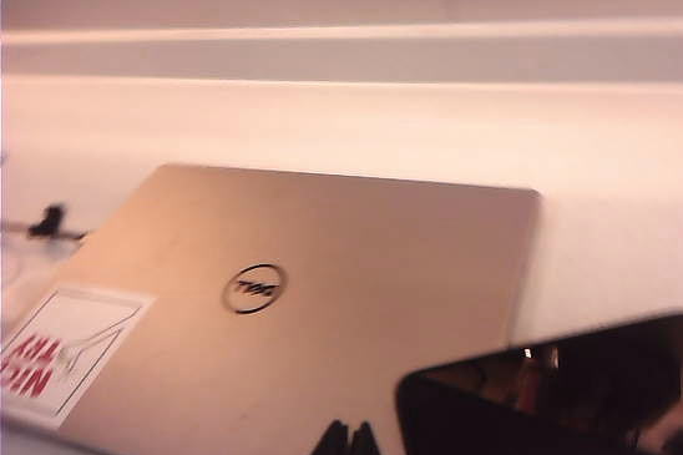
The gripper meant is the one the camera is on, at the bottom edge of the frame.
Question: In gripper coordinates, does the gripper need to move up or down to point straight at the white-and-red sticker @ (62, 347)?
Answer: down

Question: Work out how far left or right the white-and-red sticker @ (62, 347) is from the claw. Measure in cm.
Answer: left: 20.8

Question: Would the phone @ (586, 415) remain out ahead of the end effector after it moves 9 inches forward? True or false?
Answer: false

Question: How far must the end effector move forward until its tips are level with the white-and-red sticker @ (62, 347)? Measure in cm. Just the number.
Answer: 19.6

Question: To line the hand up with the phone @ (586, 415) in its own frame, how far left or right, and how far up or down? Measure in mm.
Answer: right: 92 and down: 135

